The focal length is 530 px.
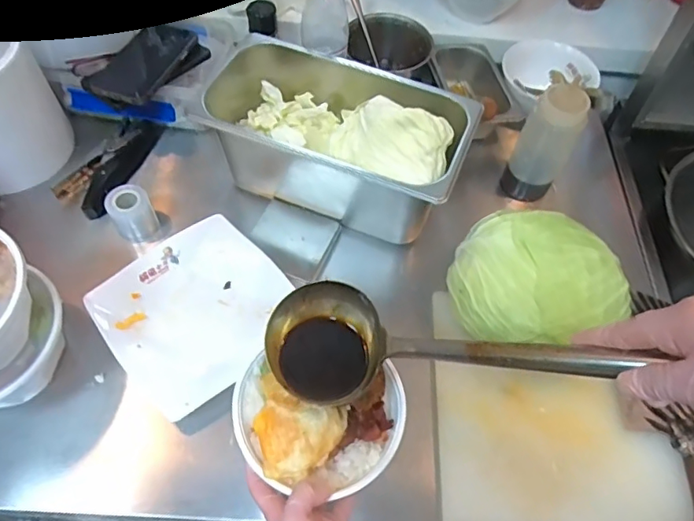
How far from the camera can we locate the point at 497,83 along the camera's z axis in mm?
827

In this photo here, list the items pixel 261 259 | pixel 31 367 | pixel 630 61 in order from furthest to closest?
1. pixel 630 61
2. pixel 261 259
3. pixel 31 367

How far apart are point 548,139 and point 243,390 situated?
48.4 centimetres

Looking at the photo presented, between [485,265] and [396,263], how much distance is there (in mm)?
197

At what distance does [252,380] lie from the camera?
0.53 metres

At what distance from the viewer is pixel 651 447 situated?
21.94 inches

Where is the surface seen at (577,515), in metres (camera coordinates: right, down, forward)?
(0.231, 0.256, 0.534)

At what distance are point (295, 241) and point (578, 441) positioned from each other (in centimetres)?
40.5

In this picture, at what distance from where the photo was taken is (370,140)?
0.63 meters

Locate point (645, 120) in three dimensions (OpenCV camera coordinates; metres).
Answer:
(0.478, -0.224, 0.852)

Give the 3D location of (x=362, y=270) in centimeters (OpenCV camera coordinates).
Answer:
(2.2, 1.4, 76.3)

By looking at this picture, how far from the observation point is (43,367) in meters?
0.56

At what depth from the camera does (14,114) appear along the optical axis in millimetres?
676

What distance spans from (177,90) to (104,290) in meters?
0.32

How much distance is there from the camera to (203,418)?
571 mm

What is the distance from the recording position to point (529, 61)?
89.1 cm

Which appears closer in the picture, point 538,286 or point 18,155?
point 538,286

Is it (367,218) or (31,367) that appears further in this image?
(367,218)

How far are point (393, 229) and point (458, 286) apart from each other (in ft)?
0.47

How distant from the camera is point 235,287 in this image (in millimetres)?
653

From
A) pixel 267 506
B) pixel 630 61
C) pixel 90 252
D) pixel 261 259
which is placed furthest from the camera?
pixel 630 61

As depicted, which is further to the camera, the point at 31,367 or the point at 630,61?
the point at 630,61

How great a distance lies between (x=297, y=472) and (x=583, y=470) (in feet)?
1.01
